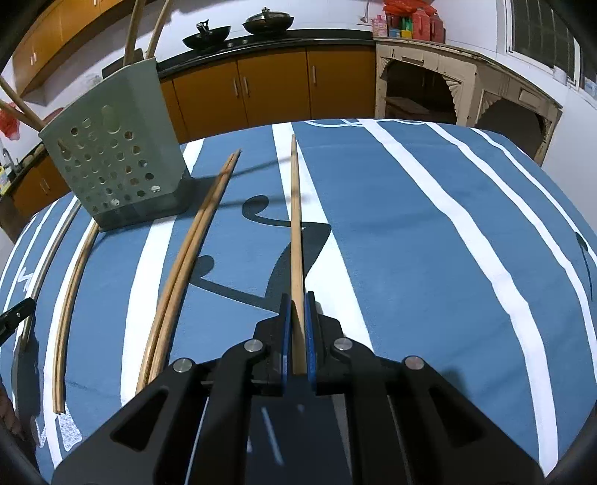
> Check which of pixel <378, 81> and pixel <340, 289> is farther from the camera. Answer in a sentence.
Comparing how far pixel <378, 81> and pixel <340, 289> are from the camera, the farther is pixel <378, 81>.
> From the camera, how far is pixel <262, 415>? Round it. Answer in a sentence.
Pixel <262, 415> has a depth from the camera of 4 inches.
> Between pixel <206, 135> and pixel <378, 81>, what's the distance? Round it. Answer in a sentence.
In the real scene, pixel <206, 135> and pixel <378, 81> are separated by 43 inches, point to point.
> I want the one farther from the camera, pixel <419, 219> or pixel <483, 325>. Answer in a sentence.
Comparing pixel <419, 219> with pixel <483, 325>, the object at greater depth is pixel <419, 219>.
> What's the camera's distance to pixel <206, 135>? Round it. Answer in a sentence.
Looking through the camera, pixel <206, 135> is about 49 inches away.
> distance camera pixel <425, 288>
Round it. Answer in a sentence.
The distance between the lens and pixel <425, 288> is 5 inches.
